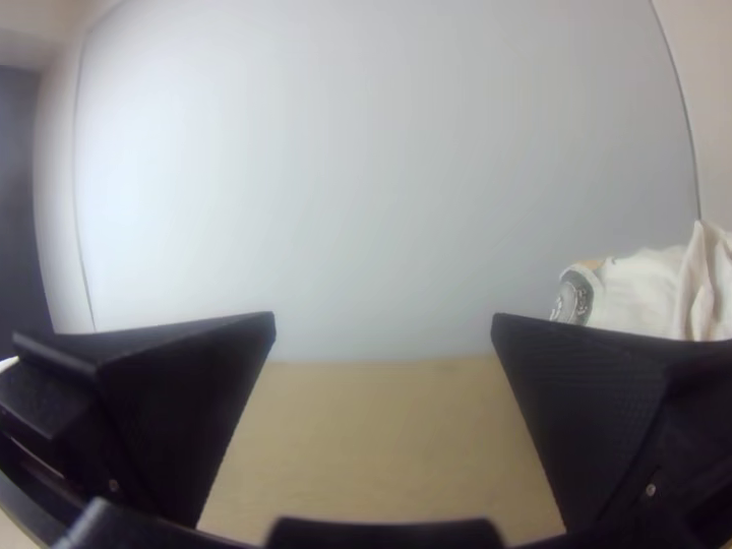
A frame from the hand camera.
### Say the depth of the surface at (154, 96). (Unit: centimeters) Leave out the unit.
78.3

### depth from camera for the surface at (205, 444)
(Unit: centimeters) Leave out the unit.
7.1

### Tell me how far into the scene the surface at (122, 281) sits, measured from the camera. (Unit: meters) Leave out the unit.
0.942

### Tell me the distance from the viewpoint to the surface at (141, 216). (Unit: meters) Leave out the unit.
0.861

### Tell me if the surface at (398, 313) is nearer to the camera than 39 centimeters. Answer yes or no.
no

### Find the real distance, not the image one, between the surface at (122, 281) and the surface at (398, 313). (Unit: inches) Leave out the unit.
35.2

